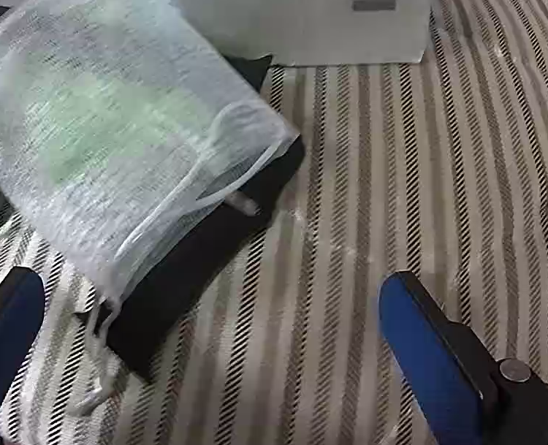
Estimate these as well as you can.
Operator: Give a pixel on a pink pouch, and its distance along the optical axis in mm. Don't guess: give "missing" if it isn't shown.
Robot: missing
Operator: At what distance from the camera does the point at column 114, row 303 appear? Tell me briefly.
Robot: Maybe 127mm.
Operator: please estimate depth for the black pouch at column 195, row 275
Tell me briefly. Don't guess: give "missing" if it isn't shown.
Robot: Estimated at 133mm.
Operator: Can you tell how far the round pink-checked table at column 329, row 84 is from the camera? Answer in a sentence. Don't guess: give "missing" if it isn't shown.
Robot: missing
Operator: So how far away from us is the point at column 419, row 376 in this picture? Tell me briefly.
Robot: About 94mm from the camera.
